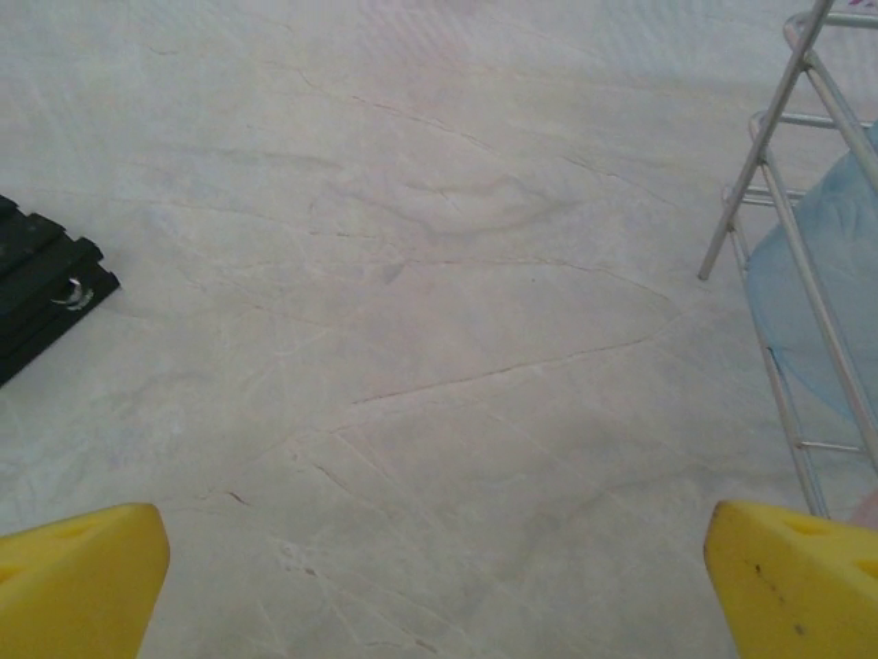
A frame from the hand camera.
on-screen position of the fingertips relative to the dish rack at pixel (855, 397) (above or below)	below
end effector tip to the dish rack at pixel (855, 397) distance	0.09 meters
